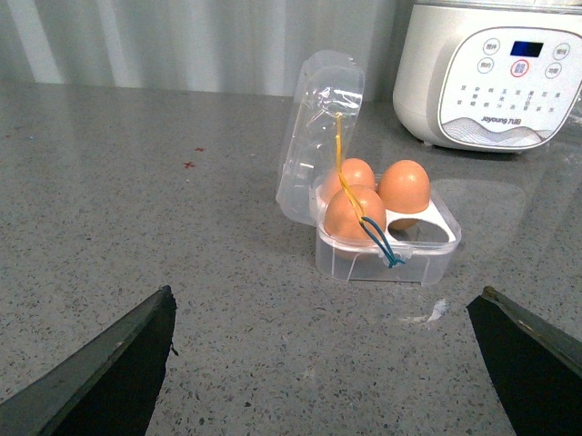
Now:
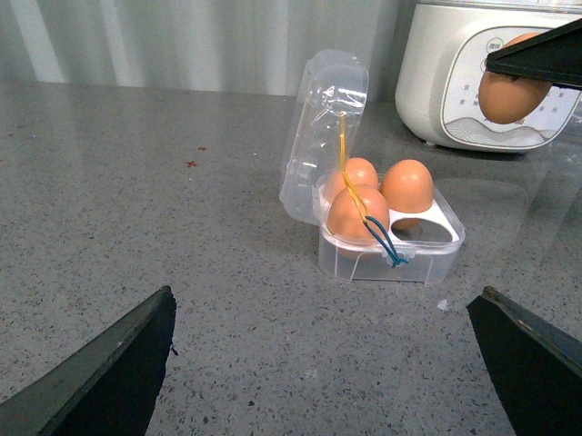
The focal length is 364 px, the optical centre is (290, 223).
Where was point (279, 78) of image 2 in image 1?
[277, 79]
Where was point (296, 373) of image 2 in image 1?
[293, 374]
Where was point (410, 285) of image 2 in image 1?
[407, 286]
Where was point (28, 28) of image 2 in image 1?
[26, 29]
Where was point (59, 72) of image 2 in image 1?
[57, 73]
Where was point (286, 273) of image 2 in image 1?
[283, 274]
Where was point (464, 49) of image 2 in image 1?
[461, 50]
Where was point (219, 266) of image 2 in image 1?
[216, 267]
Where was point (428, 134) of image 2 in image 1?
[426, 135]
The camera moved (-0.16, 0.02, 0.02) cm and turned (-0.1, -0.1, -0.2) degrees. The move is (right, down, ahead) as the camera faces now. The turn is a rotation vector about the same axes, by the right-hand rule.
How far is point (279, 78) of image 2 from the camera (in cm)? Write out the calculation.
Match in image 1: (277, 79)
Lens distortion: small
With the camera's turn undone = (277, 79) rotated by (0.1, 0.1, 0.2) degrees = (278, 78)
Disparity in x = 278 − 279 = -1 px, too small to triangulate
Depth by eye ≈ 68.8 cm
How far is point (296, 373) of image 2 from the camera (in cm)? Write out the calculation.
Match in image 1: (293, 374)
Lens distortion: small
With the camera's turn undone = (293, 374) rotated by (0.1, 0.1, 0.2) degrees = (293, 373)
Disparity in x = 293 − 296 = -3 px, too small to triangulate
Depth by eye ≈ 19.0 cm
